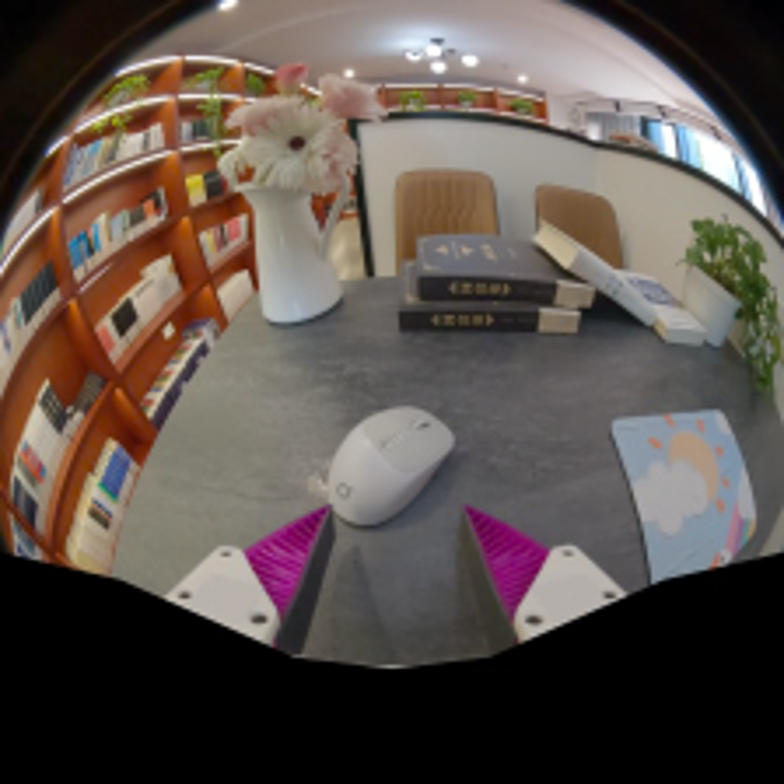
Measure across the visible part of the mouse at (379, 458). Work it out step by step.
Real size ≈ 6.2 cm
Opposite edges: (352, 431), (414, 493)
Size in pixels = √((414 − 352)² + (493 − 431)²) = 88 px
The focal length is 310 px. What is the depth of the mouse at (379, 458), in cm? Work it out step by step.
Distance from the camera = focal length × real size ÷ size in pixels = 310 × 6.2 ÷ 88 = 21.8 cm
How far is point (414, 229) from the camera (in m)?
1.083
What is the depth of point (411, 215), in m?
1.054
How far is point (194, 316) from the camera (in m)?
1.619
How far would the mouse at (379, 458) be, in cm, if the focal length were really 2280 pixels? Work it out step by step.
Distance from the camera = focal length × real size ÷ size in pixels = 2280 × 6.2 ÷ 88 = 160.6 cm
